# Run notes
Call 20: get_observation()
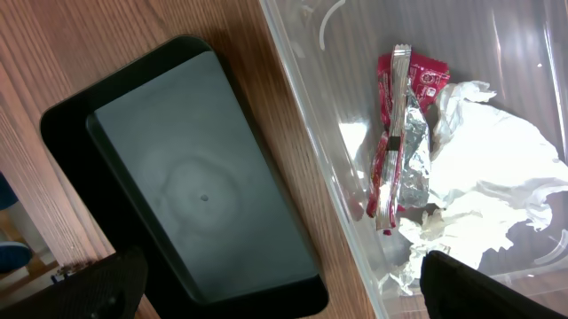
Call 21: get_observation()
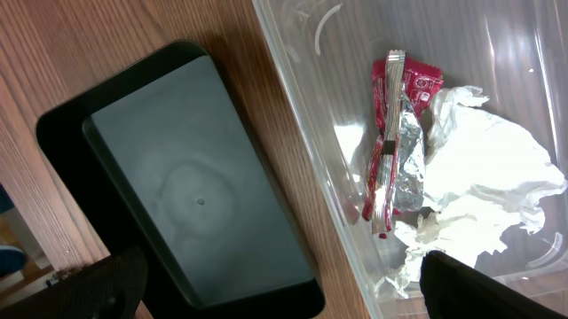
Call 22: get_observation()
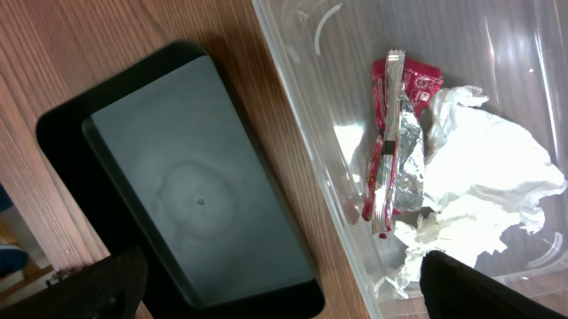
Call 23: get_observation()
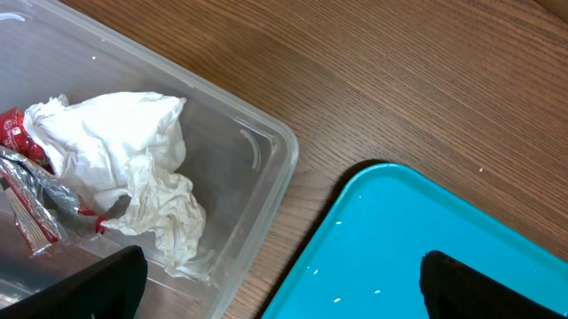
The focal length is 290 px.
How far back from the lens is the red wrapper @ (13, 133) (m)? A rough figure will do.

I'd say 0.23 m.

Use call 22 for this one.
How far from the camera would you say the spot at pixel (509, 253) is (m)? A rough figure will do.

Estimated at 0.27 m.

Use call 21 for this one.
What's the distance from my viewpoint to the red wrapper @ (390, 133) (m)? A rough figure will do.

0.19 m.

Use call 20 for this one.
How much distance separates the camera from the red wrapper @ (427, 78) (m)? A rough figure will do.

Approximately 0.19 m.

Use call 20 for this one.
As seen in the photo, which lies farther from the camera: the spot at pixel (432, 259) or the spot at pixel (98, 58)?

It's the spot at pixel (98, 58).

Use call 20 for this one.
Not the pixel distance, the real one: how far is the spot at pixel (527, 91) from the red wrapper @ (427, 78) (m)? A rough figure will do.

approx 0.10 m

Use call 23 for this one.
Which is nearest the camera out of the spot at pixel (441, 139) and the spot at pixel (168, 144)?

The spot at pixel (168, 144), I think.

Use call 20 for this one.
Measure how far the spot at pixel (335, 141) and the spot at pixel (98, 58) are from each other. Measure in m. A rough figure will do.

Close to 0.24 m.

